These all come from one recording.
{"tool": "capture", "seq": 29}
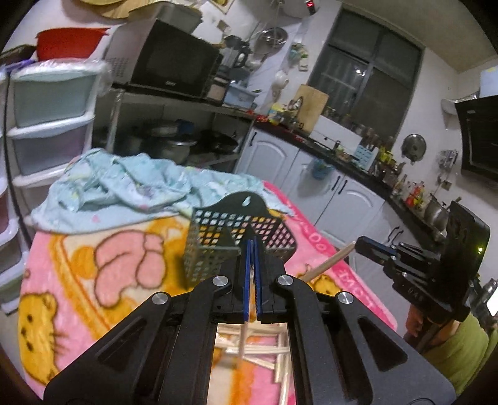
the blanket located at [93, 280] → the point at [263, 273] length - 296 mm
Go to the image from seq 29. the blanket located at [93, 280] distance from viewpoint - 209 mm
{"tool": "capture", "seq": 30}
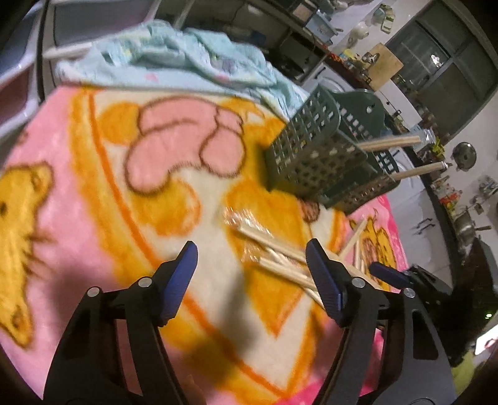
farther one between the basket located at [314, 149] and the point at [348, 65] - the point at [348, 65]
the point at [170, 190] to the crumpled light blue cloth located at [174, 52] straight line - 233 mm
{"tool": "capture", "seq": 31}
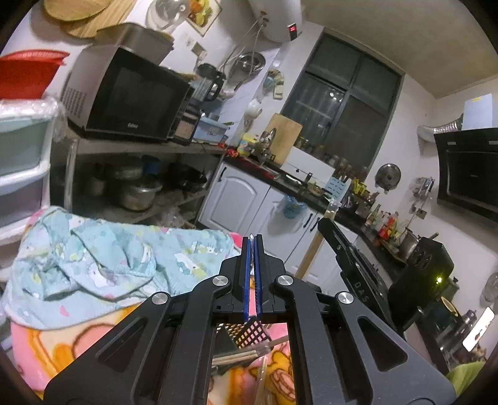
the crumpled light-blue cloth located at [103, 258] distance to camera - 322 mm
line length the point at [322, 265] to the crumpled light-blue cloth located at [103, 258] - 1551 mm
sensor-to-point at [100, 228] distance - 371 mm
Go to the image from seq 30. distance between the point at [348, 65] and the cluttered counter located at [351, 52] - 159 mm
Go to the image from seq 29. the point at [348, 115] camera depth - 1701 mm
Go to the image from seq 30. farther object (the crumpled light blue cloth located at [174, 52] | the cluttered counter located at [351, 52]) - the cluttered counter
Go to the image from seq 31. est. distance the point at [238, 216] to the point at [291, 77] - 1559 mm
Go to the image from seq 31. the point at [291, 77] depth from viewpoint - 1737 mm
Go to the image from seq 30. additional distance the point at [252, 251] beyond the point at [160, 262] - 46 mm
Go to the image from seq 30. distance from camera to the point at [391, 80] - 1192 mm
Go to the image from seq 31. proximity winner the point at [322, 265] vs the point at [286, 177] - the point at [322, 265]
